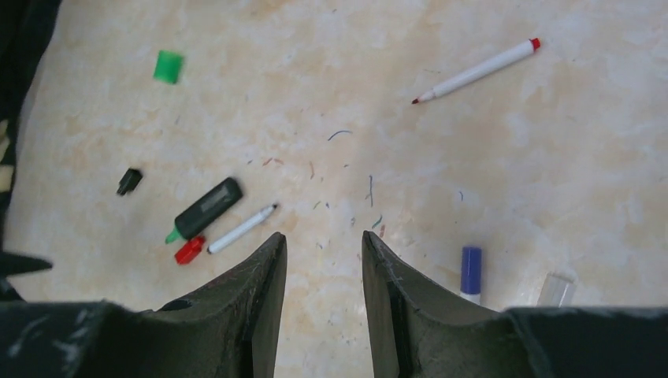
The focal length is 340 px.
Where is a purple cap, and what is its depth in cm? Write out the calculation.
Pixel: (472, 252)
Edges: (470, 294), (472, 247)
Apparent span = √((472 - 470)² + (294 - 247)²) = 47 px
True span ≈ 3.1 cm
Distance from the camera = focal length · true span / apparent span = 340 · 3.1 / 47 = 22.4 cm
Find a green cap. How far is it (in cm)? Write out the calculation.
Pixel: (170, 59)
Edges: (165, 81), (172, 52)
Apparent span = √((172 - 165)² + (81 - 52)²) = 30 px
True span ≈ 3.1 cm
Distance from the camera = focal length · true span / apparent span = 340 · 3.1 / 30 = 35.1 cm
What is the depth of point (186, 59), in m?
0.358
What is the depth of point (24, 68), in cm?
47.0
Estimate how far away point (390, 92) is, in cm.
26.5
